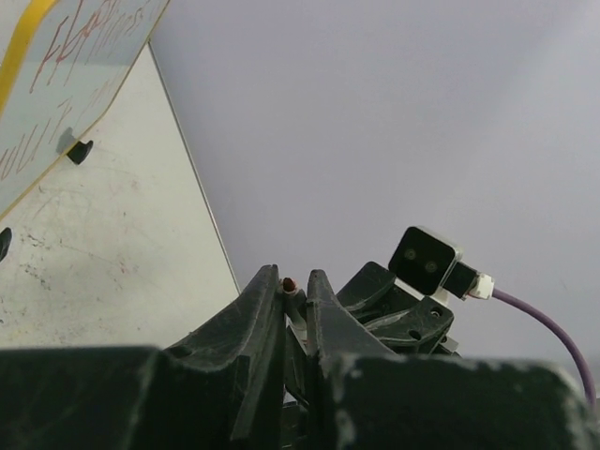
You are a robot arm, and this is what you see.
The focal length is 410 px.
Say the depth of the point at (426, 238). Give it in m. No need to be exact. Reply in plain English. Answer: Measured from the camera, the point at (426, 238) is 0.29 meters away.
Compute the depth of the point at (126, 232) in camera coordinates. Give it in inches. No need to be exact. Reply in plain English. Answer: The point at (126, 232) appears at a camera distance of 19 inches.
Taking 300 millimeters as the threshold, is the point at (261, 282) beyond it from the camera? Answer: No
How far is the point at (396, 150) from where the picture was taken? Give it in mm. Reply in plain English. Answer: From the viewpoint of this photo, the point at (396, 150) is 698 millimeters away.
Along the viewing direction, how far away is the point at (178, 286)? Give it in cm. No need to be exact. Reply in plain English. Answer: In this image, the depth of the point at (178, 286) is roughly 54 centimeters.
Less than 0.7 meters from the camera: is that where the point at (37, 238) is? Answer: Yes
